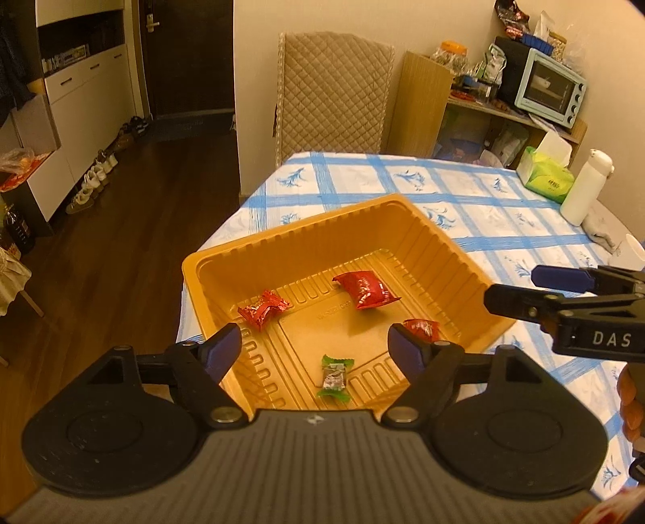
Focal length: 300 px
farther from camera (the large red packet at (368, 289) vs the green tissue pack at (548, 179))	the green tissue pack
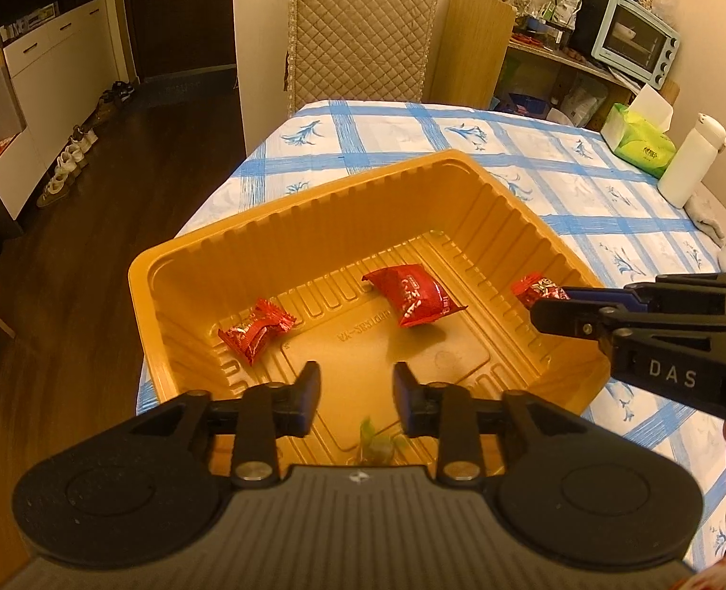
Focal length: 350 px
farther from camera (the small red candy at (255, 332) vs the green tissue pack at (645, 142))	the green tissue pack
